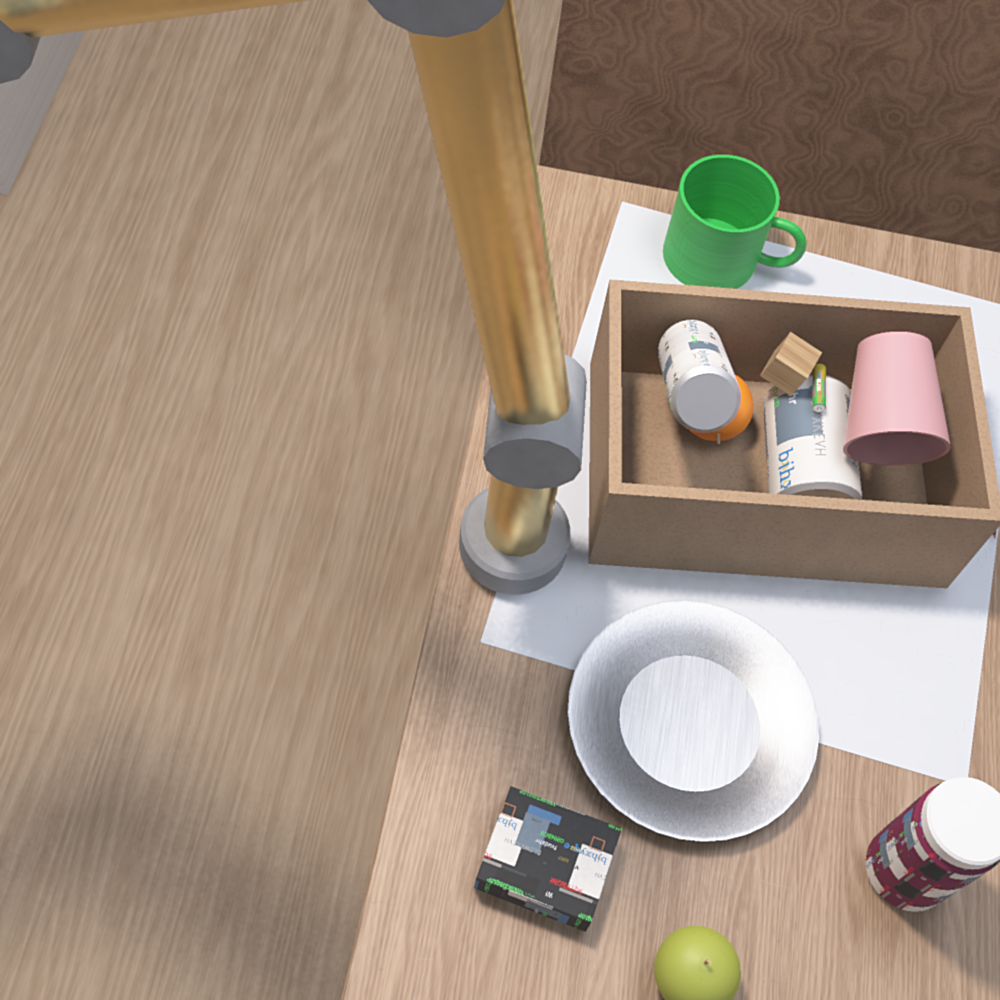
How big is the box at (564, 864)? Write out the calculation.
Real size ~ 8.6 cm
Endpoints: (491, 837), (604, 880)
Size in pixels = sqrt((604 - 491)**2 + (880 - 837)**2) = 121 px
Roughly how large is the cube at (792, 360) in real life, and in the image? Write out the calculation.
Real size ~ 4.2 cm
Endpoints: (776, 386), (805, 342)
Size in pixels = sqrt((805 - 776)**2 + (386 - 342)**2) = 53 px
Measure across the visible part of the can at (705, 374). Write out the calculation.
Real size ~ 5.1 cm
Endpoints: (665, 384), (731, 368)
Size in pixels = sqrt((731 - 665)**2 + (384 - 368)**2) = 68 px
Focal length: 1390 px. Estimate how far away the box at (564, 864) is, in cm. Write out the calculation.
Distance = focal length * real size / size in pixels = 1390 * 8.6 / 121 = 98.8 cm
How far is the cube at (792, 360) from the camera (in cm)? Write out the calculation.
Distance = focal length * real size / size in pixels = 1390 * 4.2 / 53 = 110.2 cm
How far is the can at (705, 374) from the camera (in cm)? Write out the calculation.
Distance = focal length * real size / size in pixels = 1390 * 5.1 / 68 = 104.2 cm
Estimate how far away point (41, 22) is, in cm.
77.6
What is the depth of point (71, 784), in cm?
194.8
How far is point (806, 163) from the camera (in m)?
1.695
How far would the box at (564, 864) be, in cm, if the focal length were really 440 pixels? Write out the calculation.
Distance = focal length * real size / size in pixels = 440 * 8.6 / 121 = 31.3 cm
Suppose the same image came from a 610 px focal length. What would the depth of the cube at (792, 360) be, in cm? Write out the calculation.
Distance = focal length * real size / size in pixels = 610 * 4.2 / 53 = 48.3 cm
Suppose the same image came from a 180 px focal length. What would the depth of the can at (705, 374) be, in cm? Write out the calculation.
Distance = focal length * real size / size in pixels = 180 * 5.1 / 68 = 13.5 cm
